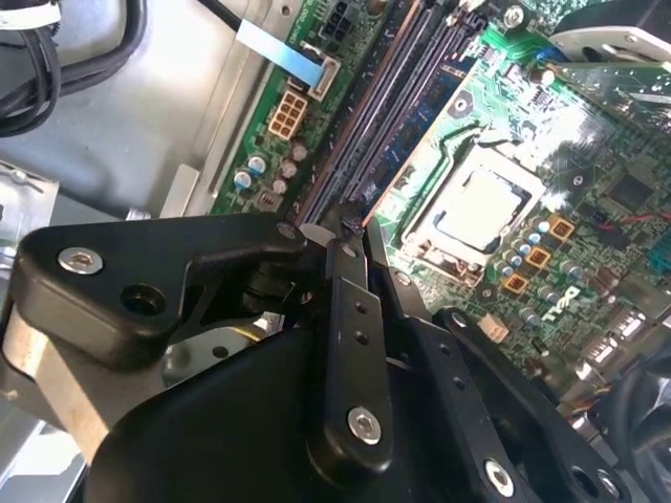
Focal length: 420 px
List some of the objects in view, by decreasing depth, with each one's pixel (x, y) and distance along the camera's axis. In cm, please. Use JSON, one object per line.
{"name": "green computer motherboard", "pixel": [576, 278], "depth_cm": 23.5}
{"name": "black cable", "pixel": [622, 395], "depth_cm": 20.3}
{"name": "black cable", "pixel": [82, 75], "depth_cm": 17.9}
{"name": "blue RAM stick", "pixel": [452, 71], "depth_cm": 17.8}
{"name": "black cable", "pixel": [40, 66], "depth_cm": 16.3}
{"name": "black cable", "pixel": [49, 49], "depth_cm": 16.1}

